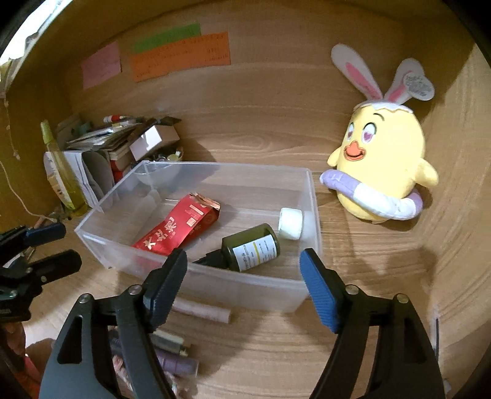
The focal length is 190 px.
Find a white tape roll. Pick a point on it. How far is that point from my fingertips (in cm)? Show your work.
Where the fingertips would meet: pixel (243, 256), depth ≈ 12.9 cm
White tape roll: pixel (290, 223), depth ≈ 21.2 cm
Forward = object depth - fingertip depth = 21.2 - 12.9 = 8.3 cm
Right of the fingertips ≈ 5.5 cm
Down from the fingertips ≈ -1.4 cm
Distance = sqrt(forward^2 + right^2 + down^2) = sqrt(8.3^2 + 5.5^2 + (-1.4)^2) = 10.1 cm
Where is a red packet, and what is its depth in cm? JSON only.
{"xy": [195, 212], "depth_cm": 24.7}
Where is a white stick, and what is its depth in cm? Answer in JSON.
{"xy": [215, 313], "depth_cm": 15.6}
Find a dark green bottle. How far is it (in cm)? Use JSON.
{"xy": [244, 249], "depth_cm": 18.3}
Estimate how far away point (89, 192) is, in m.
0.27
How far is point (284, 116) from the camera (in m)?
0.30
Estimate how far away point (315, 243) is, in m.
0.15
